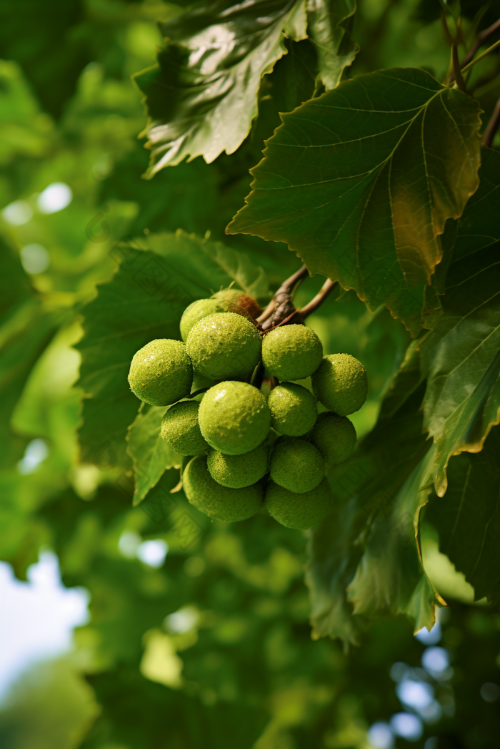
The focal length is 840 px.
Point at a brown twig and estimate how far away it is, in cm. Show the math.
Location: (283, 294)
Edges: (258, 323), (305, 267)
Apparent span = sqrt((305 - 258)^2 + (323 - 267)^2) = 73 px
Actual span: about 2.3 cm
Depth = focal length * actual span / apparent span = 840 * 2.3 / 73 = 26.5 cm
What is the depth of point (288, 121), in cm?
25.0
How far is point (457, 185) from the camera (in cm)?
25.0
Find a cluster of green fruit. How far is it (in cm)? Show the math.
Location: (247, 419)
Edges: (182, 316), (328, 509)
Apparent span = sqrt((328 - 182)^2 + (509 - 316)^2) = 242 px
Actual span: about 7.1 cm
Depth = focal length * actual span / apparent span = 840 * 7.1 / 242 = 24.6 cm
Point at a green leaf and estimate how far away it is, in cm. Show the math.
Location: (370, 185)
Edges: (312, 272), (436, 81)
Apparent span = sqrt((436 - 312)^2 + (272 - 81)^2) = 228 px
Actual span: about 7.0 cm
Depth = focal length * actual span / apparent span = 840 * 7.0 / 228 = 25.8 cm
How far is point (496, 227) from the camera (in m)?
0.271
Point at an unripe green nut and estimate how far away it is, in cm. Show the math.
Location: (218, 494)
Edges: (182, 475), (255, 513)
Apparent span = sqrt((255 - 182)^2 + (513 - 475)^2) = 82 px
Actual span: about 2.5 cm
Depth = focal length * actual span / apparent span = 840 * 2.5 / 82 = 25.6 cm
